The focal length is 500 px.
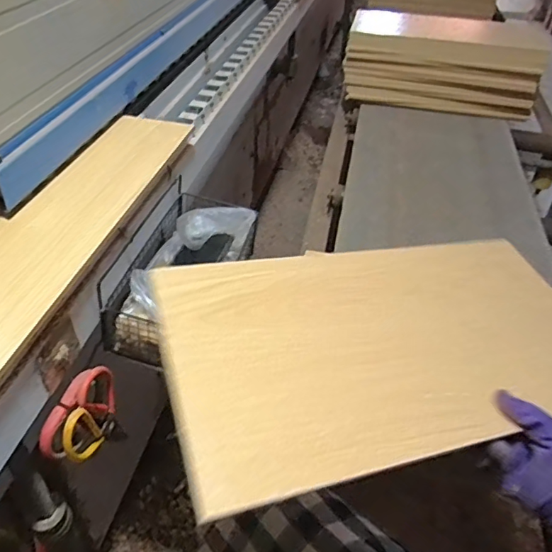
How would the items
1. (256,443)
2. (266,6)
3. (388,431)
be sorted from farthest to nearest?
(266,6)
(388,431)
(256,443)

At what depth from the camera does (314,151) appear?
8.509 feet

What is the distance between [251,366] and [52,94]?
484mm

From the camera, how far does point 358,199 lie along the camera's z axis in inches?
40.83

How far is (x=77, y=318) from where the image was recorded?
55.5 centimetres

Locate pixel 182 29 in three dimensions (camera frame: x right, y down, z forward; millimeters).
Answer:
(-186, -491, 934)

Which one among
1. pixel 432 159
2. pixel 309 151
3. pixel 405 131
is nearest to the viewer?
pixel 432 159

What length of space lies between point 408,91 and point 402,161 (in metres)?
0.38

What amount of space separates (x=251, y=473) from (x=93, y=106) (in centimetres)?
54.7

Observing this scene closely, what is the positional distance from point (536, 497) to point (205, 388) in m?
0.32

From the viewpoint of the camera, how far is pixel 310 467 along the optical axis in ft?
1.35

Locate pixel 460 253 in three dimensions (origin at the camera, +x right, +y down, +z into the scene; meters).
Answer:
(0.242, -0.032, 0.664)

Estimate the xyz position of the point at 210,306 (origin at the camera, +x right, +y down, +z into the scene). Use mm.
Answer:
(-65, 29, 493)

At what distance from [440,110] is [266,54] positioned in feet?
1.81

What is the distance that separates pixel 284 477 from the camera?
40.0cm

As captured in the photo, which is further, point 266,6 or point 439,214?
point 266,6

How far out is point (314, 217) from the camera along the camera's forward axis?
1137 millimetres

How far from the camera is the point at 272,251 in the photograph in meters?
2.03

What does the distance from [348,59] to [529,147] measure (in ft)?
1.95

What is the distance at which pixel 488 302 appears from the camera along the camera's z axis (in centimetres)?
63.4

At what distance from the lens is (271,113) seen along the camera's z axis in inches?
73.75

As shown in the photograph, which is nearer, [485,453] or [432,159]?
[485,453]
